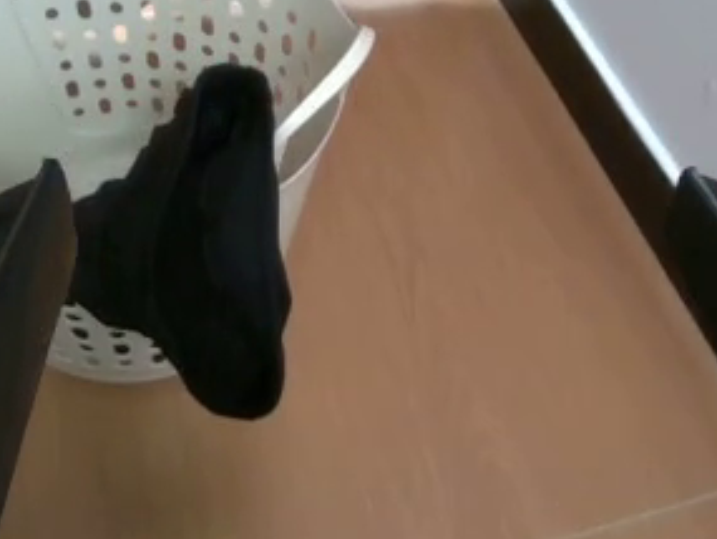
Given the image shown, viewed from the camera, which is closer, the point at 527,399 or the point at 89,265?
the point at 89,265

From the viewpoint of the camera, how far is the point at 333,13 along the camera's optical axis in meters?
0.686

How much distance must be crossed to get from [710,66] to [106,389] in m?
0.708

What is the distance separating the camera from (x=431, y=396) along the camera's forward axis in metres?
0.858

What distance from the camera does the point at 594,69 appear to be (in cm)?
105.0

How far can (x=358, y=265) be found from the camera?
3.072 ft

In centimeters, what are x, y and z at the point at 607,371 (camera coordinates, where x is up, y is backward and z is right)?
(-10.9, -89.9, 26.9)

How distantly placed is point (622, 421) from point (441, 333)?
20.7 cm

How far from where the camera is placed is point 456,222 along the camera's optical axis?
38.96 inches

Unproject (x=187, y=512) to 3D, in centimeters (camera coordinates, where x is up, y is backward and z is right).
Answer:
(-22.6, -76.0, -15.9)

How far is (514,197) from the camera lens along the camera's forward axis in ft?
3.353

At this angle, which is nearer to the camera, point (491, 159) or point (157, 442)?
point (157, 442)

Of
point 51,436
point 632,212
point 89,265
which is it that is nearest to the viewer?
point 89,265

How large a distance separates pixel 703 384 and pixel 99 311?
66.8 cm

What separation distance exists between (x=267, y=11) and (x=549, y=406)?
0.493 m

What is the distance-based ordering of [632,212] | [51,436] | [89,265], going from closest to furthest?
[89,265]
[51,436]
[632,212]

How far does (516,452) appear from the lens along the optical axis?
83.5cm

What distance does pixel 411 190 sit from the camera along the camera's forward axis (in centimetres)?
101.0

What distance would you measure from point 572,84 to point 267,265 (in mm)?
729

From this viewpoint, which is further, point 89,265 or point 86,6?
point 86,6

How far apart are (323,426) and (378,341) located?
0.381 feet

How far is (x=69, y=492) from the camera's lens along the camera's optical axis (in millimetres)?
755

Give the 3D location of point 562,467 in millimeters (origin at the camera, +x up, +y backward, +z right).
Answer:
(-196, -831, 203)
